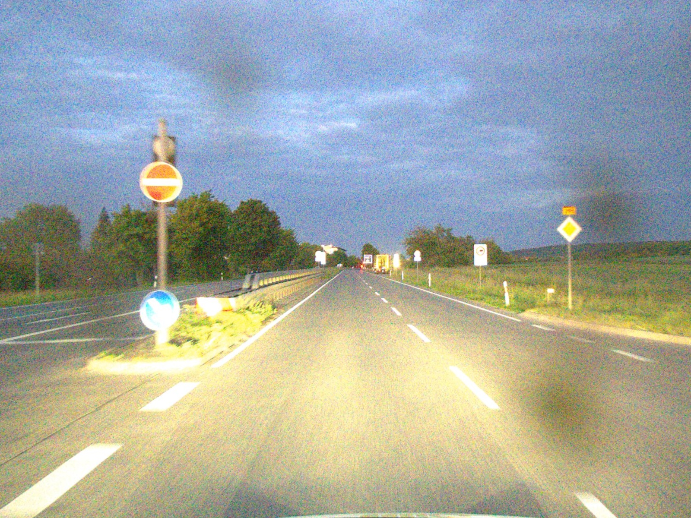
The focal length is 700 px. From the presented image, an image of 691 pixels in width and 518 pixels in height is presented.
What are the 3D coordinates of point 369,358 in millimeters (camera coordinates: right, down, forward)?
(398, 1538, 11251)

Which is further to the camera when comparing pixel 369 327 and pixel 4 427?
pixel 369 327

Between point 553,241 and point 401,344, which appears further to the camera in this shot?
point 553,241

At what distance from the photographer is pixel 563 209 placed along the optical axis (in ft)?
71.9

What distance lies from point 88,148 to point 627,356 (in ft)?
31.4

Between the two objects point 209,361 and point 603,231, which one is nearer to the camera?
point 209,361

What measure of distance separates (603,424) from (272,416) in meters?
3.25

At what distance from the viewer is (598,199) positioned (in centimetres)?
2161

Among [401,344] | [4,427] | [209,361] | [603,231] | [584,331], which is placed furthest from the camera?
[603,231]

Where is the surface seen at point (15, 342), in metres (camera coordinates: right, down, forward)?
(-6.53, 1.57, 14.16)

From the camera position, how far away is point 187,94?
11.3 m

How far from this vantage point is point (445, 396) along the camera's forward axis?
8039 millimetres

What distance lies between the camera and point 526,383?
905 centimetres

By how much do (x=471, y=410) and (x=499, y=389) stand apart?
4.53ft

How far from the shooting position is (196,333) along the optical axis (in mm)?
12648

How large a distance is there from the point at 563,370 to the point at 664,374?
1.44 m

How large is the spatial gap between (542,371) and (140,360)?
18.8 ft

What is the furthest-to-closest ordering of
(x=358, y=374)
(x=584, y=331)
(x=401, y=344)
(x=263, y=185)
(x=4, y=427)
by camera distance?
(x=584, y=331)
(x=401, y=344)
(x=263, y=185)
(x=358, y=374)
(x=4, y=427)

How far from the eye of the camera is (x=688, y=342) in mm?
14257

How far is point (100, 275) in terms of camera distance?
73.7 m

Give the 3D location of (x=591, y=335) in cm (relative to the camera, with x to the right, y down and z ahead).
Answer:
(561, 166, 1568)

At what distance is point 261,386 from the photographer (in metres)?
8.48

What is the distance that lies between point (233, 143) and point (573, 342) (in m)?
7.93
